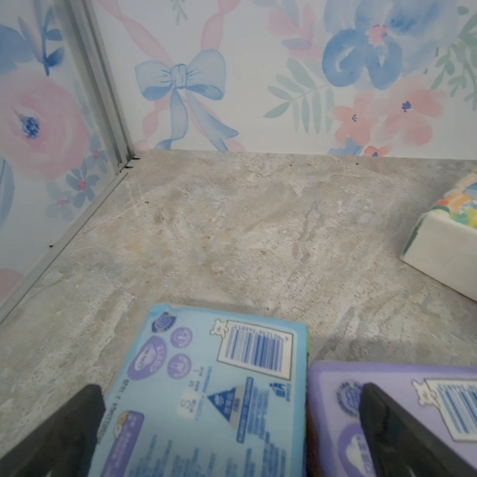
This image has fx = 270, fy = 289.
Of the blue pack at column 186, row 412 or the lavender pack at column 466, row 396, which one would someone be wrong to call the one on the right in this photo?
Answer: The blue pack.
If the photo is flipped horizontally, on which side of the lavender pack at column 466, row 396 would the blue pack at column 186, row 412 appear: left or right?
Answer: Right.
